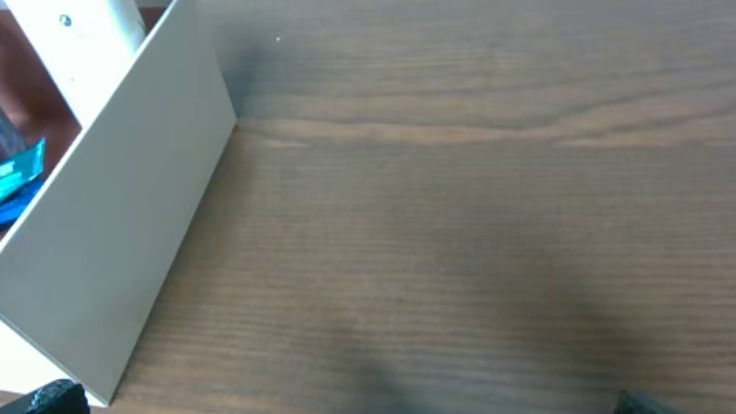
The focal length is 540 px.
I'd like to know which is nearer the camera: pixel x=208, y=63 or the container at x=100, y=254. the container at x=100, y=254
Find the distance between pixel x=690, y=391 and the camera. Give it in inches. 8.3 in
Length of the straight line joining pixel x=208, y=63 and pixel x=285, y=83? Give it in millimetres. 76 mm
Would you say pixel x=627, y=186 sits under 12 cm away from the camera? nope
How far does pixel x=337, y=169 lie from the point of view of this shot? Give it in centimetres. 30.6 cm
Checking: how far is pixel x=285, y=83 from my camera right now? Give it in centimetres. 36.5 cm
